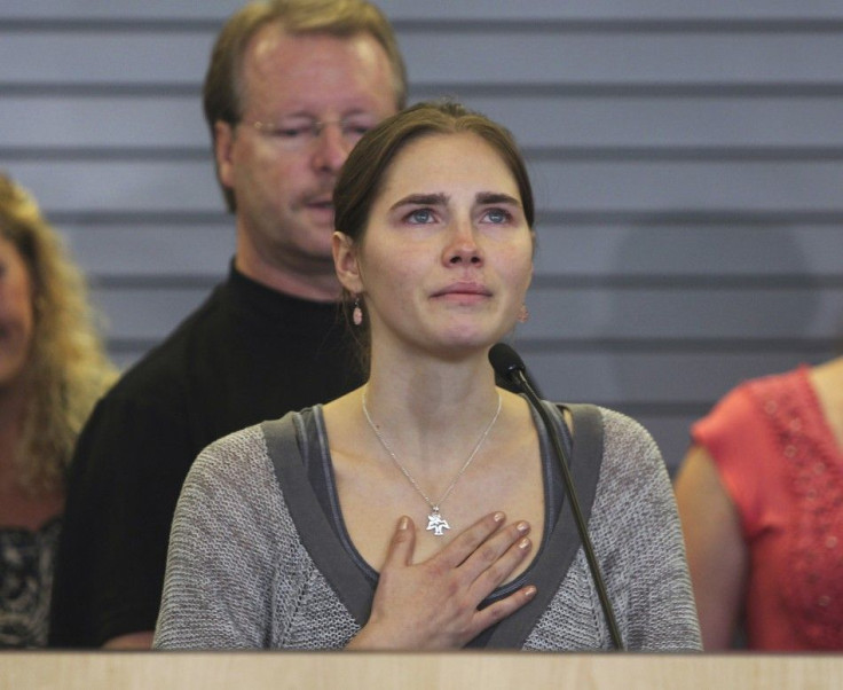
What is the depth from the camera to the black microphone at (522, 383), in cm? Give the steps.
Opposite edges: (493, 346), (624, 649)
Real size parallel to the image plane: about 26.5 cm
Size in pixels = sqrt((624 - 493)^2 + (649 - 346)^2) = 330 px
Focal length: about 6630 px
Distance from the camera = focal length * real size / size in pixels = 6630 * 26.5 / 330 = 532.4 cm
